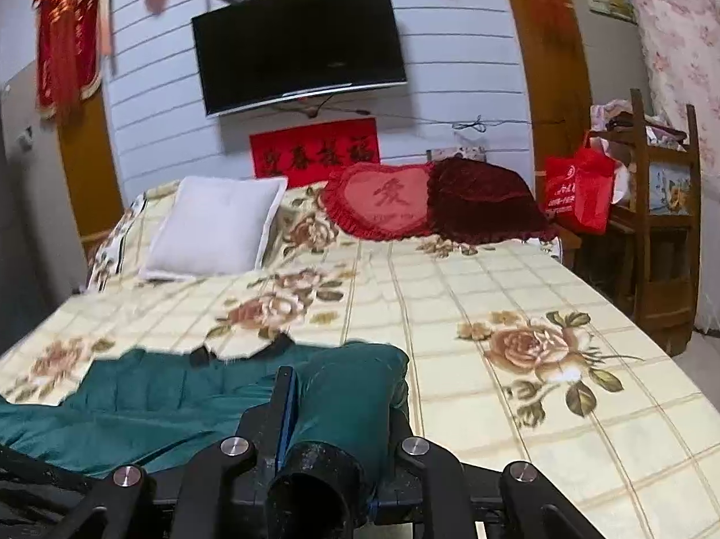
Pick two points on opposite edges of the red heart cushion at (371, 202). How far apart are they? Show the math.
True size ≈ 37.9 cm
Edges: (320, 202), (427, 202)
Size in the image = 427 - 320 = 107 px
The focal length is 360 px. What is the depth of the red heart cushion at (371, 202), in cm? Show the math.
Depth = focal length · true size / size in the image = 360 · 37.9 / 107 = 127.5 cm
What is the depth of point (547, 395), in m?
0.352
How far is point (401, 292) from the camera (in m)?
0.693
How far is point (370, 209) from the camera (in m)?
1.188
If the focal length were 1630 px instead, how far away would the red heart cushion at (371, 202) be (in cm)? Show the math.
Depth = focal length · true size / size in the image = 1630 · 37.9 / 107 = 577.4 cm
